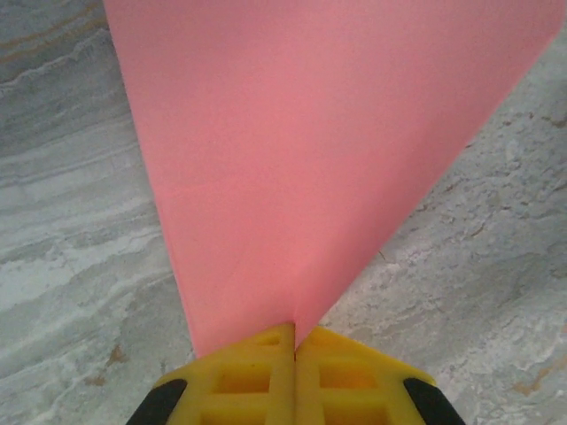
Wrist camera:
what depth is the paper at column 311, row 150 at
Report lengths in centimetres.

9.5 centimetres.

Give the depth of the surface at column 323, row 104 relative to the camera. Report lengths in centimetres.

9.5 centimetres.

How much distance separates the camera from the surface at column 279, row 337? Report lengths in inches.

3.2 inches.

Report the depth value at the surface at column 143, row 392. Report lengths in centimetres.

8.8 centimetres.

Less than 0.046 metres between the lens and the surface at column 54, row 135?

No.

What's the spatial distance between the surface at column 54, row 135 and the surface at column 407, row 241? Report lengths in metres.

0.097 metres.

